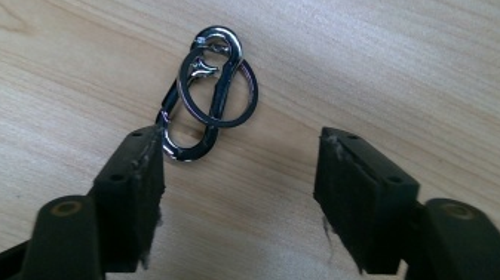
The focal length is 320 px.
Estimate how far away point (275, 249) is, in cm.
12.4
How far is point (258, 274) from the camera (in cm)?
12.5
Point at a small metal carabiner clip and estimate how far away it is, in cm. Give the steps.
Pixel: (215, 40)
Edge pixels: (181, 160), (240, 42)
Span in pixels = sqrt((240 - 181)**2 + (160 - 42)**2) = 132 px
Actual span ~ 4.7 cm
Distance from the camera = focal length * actual span / span in pixels = 320 * 4.7 / 132 = 11.4 cm
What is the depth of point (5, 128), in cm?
11.8
